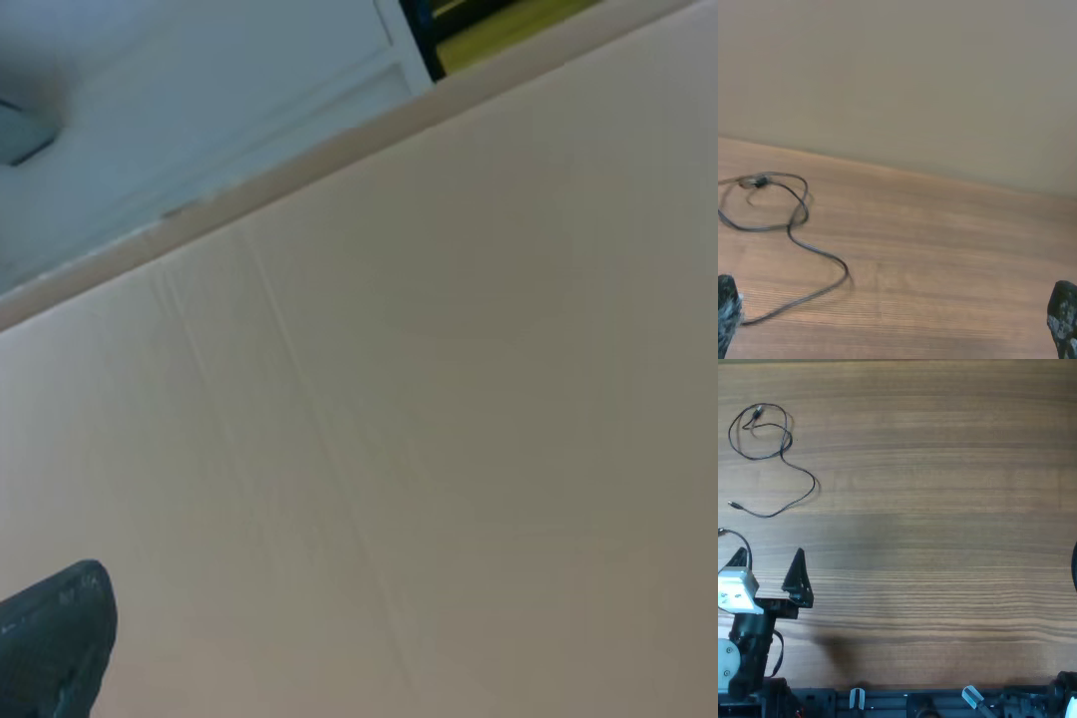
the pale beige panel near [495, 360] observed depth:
55.9 centimetres.
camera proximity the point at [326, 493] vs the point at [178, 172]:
The point at [326, 493].
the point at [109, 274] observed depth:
68.1 centimetres.
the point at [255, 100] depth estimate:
224.9 centimetres.
